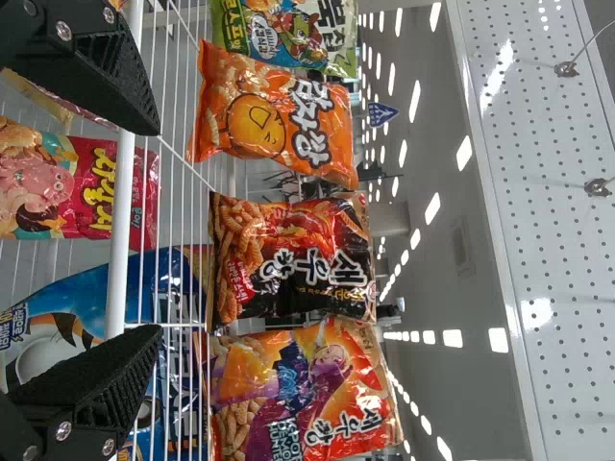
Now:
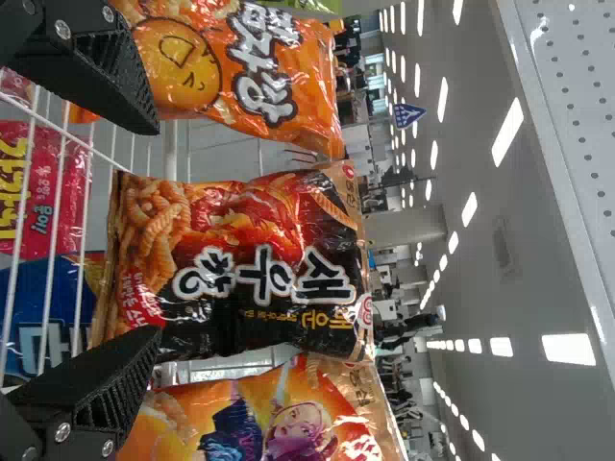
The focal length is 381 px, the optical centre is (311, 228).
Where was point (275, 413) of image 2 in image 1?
[316, 350]
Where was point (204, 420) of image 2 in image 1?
[274, 352]
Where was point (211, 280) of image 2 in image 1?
[279, 268]
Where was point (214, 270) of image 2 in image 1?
[281, 262]
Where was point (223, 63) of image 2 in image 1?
[287, 125]
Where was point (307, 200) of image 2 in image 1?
[338, 219]
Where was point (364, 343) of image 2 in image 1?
[370, 311]
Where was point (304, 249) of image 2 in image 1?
[335, 251]
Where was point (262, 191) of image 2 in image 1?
[310, 212]
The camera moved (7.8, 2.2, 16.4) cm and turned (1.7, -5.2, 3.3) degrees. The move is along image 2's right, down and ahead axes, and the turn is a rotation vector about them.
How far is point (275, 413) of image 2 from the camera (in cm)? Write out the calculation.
Match in image 1: (316, 350)
Lens distortion: small
Without the rotation = (316, 350) rotated by (-1.7, 5.2, -3.3) degrees = (358, 362)
Parallax in x = 358 - 275 = 83 px
Pixels from centre = 358 - 311 = 47 px
Depth = (focal length × move right - pixels from centre × move ahead) / parallax = (381 × 7.8 - 47 × 16.4) / 83 = (2971.8 - 770.8) / 83 = 2201 / 83 = 26.5 cm
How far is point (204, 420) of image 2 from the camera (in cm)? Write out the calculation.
Match in image 1: (274, 352)
Lens distortion: small
Without the rotation = (274, 352) rotated by (-1.7, 5.2, -3.3) degrees = (316, 365)
Parallax in x = 316 - 204 = 112 px
Pixels from centre = 316 - 311 = 5 px
Depth = (focal length × move right - pixels from centre × move ahead) / parallax = (381 × 7.8 - 5 × 16.4) / 112 = (2971.8 - 82) / 112 = 2889.8 / 112 = 25.8 cm
